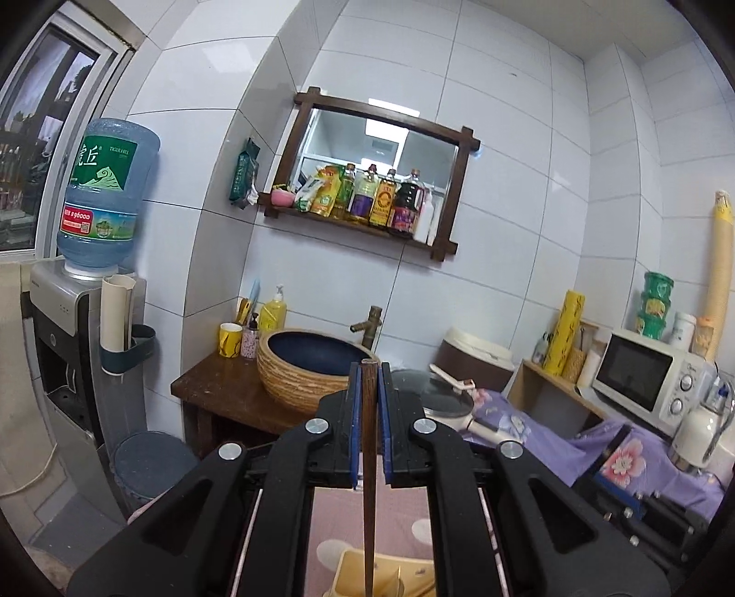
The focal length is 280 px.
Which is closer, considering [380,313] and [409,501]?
[409,501]

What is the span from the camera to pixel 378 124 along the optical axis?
1001mm

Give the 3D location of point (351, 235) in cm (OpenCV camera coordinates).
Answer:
(-6.1, -23.2, 105.6)

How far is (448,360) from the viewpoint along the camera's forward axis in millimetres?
943

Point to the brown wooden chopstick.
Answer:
(368, 459)

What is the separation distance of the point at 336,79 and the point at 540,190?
1.038 metres

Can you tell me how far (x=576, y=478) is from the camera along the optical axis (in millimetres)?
524

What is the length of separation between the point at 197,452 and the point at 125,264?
0.659 meters

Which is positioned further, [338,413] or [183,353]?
[183,353]

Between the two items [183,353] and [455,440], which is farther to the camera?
[183,353]

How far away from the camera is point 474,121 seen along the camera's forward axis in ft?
3.276

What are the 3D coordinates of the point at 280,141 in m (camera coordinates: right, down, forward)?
(-0.349, -0.626, 0.981)

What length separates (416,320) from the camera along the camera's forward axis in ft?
3.657

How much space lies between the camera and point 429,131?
0.970m

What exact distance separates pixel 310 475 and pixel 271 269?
106.6 centimetres

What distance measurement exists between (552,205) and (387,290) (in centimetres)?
88.8

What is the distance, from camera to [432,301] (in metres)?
1.106

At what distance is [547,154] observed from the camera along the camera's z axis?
40.47 inches
